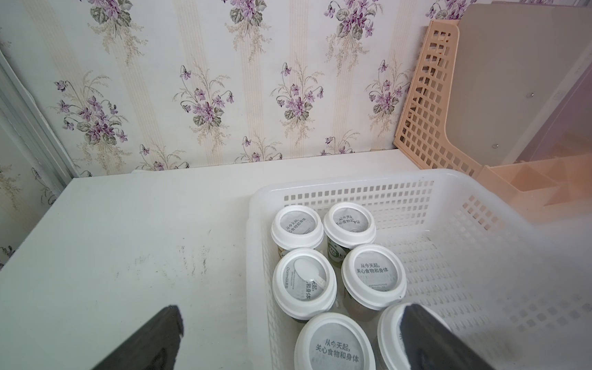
| lens-to-spot at pixel (220, 202) distance | 460 mm |
| lens-to-spot at pixel (180, 7) distance | 415 mm |
| lens-to-spot at pixel (107, 289) distance | 324 mm |
